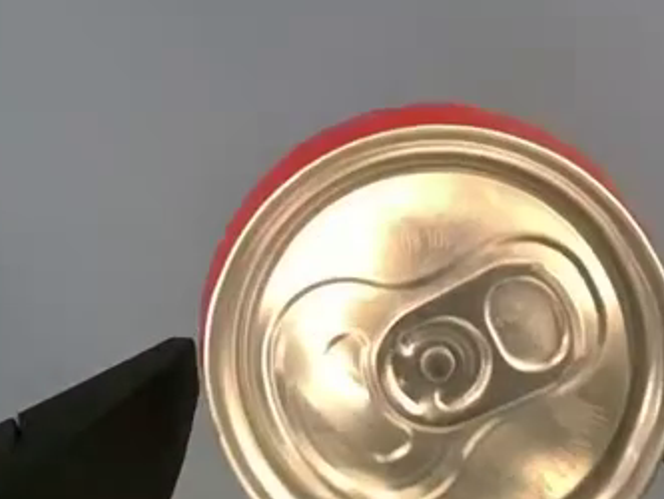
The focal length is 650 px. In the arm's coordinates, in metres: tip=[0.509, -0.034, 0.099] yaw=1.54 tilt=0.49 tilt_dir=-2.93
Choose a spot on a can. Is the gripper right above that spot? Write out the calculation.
Can: pixel (443, 366)
Going straight down, the gripper lands at: (418, 368)
Error right in the image ≈ 0.004 m
Error up in the image ≈ 0.001 m
Image right, in the arm's axes = (cos(yaw), sin(yaw)) = (cos(1.54), sin(1.54)) = (0.031, 1.000)
Image up, in the arm's axes = (-sin(yaw), cos(yaw)) = (-1.000, 0.031)
Move = error right · image right + error up · image up = 0.004 · (0.031, 1.000) + 0.001 · (-1.000, 0.031) = (-0.001, 0.004) m
Target = tip + move = (0.509, -0.034) + (-0.001, 0.004) = (0.508, -0.030) m
Distance to move = √((-0.001)² + 0.004²) = 0.004 m
Lined up (within 0.02 m)? 0.004 < 0.02, so yes
